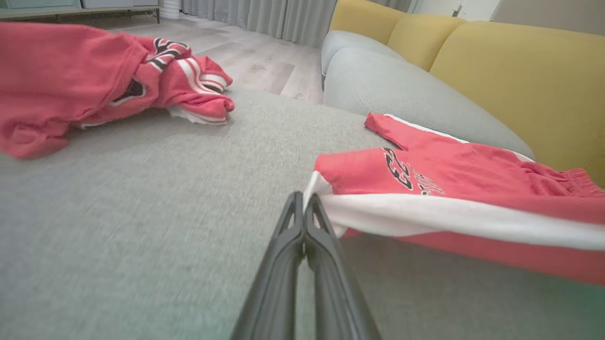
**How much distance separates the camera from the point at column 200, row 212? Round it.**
6 inches.

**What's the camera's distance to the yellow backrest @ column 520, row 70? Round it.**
31 inches.

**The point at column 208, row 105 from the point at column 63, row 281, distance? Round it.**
7 inches.

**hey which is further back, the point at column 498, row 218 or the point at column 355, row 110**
The point at column 355, row 110.

